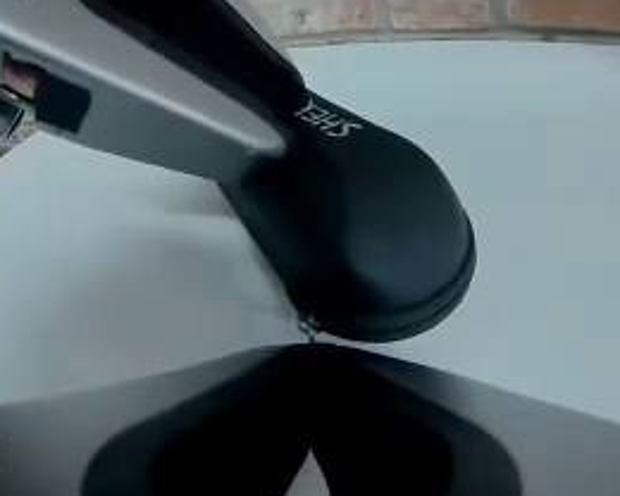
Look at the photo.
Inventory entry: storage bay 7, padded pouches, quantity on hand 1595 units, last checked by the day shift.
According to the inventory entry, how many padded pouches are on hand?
1595 units
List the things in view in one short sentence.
There is a dark zippered case, a white surface, a grey and black object, some brickwork and dark gripper parts.
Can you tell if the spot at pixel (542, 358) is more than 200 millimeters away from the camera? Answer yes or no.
no
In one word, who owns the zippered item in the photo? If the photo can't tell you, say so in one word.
Unknown
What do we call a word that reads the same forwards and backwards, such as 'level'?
It is called a palindrome.
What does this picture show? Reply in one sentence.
A close view from a gripper shows a dark zippered case with pale lettering on a white surface, with a grey and black object angled over it and some brick at the top edge.
